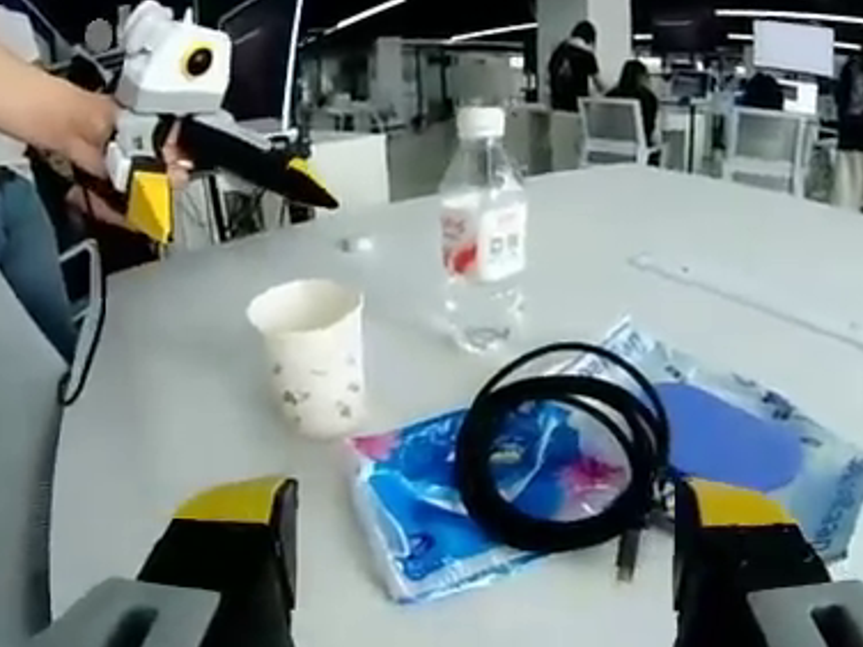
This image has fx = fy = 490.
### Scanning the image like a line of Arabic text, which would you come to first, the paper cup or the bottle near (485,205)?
The bottle

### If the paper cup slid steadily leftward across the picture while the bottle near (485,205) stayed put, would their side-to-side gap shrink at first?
No

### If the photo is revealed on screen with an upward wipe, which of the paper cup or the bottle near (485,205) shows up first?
The paper cup

